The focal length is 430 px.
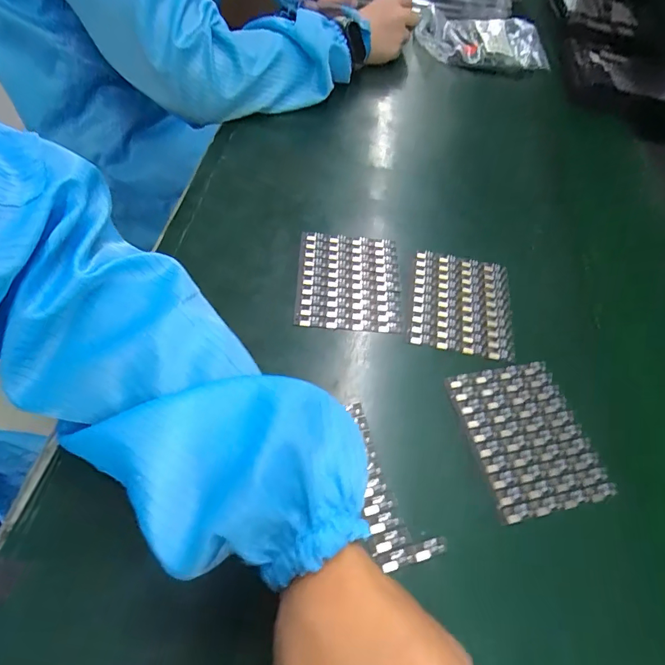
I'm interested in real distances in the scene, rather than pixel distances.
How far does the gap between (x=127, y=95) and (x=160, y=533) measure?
0.577m

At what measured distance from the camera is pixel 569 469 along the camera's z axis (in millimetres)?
282

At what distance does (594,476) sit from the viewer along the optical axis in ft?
0.922

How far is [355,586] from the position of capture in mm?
179

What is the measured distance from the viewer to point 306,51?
1.550 feet

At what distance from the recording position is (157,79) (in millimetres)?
437

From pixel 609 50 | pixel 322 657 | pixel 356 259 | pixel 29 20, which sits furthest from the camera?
pixel 609 50

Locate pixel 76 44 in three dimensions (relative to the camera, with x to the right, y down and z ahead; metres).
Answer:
(-0.322, -0.362, 0.545)

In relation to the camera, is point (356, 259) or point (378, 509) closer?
point (378, 509)

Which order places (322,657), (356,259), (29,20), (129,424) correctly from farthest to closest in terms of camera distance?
(29,20)
(356,259)
(129,424)
(322,657)

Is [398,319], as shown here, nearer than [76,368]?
No

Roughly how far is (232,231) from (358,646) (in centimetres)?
32.3

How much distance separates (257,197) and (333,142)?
0.422ft

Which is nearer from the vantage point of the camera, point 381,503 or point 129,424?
point 129,424

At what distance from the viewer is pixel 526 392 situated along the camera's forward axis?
1.020ft

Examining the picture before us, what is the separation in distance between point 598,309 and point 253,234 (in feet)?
3.222

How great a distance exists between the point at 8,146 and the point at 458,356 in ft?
1.010

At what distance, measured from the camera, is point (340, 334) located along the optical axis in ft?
1.067

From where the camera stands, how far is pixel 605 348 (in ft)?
3.790

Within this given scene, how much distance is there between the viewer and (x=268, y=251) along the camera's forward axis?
14.86 inches

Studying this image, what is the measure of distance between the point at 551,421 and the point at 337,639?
0.683 feet

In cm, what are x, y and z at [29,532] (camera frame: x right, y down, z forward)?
(-16.2, 10.8, 23.3)

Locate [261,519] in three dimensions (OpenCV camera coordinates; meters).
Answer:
(-0.029, 0.076, 0.177)
